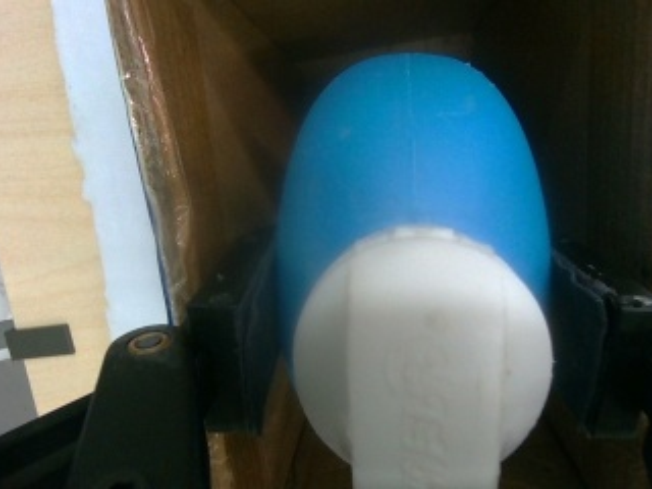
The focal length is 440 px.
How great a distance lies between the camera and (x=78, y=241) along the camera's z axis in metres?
0.29

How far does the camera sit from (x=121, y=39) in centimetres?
8.1

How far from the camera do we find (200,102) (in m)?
0.10

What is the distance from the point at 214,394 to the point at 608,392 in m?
0.07

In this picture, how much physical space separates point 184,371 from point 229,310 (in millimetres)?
11

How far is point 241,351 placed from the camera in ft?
0.24

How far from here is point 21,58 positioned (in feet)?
0.90

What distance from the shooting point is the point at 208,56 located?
110 millimetres

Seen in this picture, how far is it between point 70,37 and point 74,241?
0.12 m

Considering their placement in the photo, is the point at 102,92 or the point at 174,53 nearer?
the point at 174,53

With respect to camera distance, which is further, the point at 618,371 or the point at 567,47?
the point at 567,47

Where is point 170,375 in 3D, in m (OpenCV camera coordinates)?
(-0.022, 0.019, 0.065)

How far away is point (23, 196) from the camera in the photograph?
0.29m

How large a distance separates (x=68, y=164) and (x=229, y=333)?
0.26 meters

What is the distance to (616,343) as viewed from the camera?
68mm

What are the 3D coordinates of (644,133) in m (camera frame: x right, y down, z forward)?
(0.063, -0.022, 0.082)

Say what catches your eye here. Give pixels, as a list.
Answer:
- blue bottle [414, 174]
- white cap [422, 353]

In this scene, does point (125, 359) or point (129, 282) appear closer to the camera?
point (125, 359)
